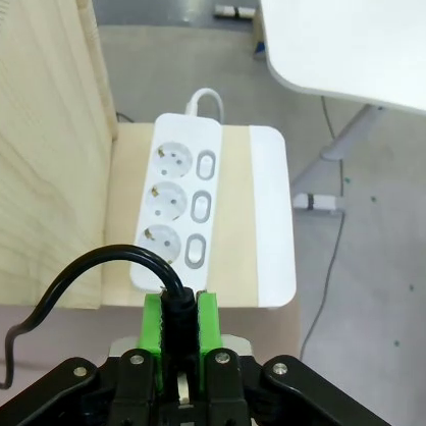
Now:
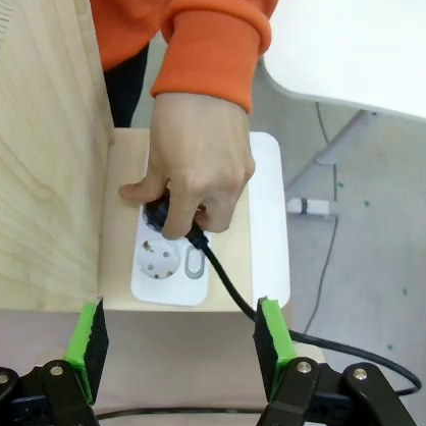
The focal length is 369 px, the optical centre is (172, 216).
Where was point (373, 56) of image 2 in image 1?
[379, 50]
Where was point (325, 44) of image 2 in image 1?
[330, 38]
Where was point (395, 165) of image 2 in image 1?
[402, 160]
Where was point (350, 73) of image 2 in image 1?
[355, 67]
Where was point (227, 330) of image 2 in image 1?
[233, 326]
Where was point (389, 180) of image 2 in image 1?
[396, 176]
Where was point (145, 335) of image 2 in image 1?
hidden
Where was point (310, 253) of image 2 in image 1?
[316, 248]
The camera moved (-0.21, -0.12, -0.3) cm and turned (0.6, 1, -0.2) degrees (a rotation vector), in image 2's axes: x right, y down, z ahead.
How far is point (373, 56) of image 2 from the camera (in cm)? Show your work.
Same point in image 1: (379, 50)
Lens distortion: too large to triangulate
Depth by eye ≈ 54.8 cm
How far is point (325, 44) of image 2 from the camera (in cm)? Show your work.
Same point in image 1: (330, 38)
Lens distortion: too large to triangulate
Depth by eye ≈ 54.3 cm
